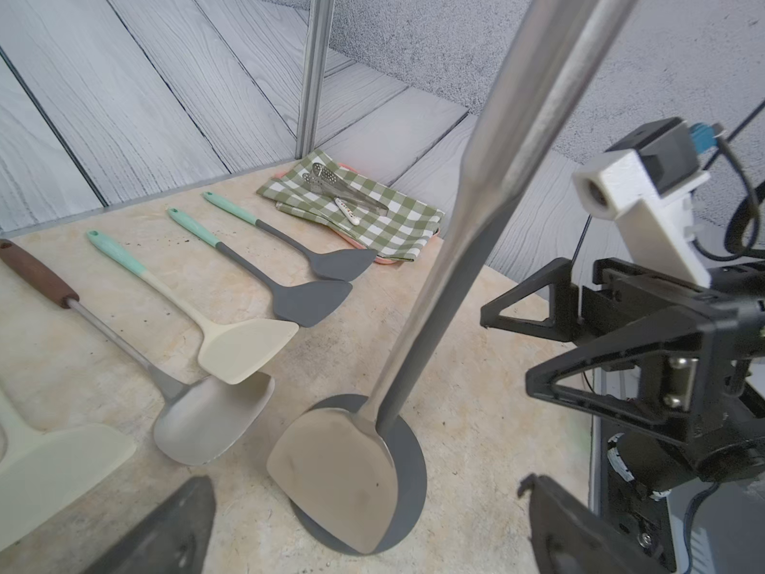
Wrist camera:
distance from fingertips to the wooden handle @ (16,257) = 17.6 in
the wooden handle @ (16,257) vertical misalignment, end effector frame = down: 1.0 in
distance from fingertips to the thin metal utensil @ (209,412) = 9.1 in
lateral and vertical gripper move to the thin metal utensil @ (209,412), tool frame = left: 5.2 in; down: 4.7 in
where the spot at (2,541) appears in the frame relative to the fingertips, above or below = below
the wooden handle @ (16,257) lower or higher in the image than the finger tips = higher
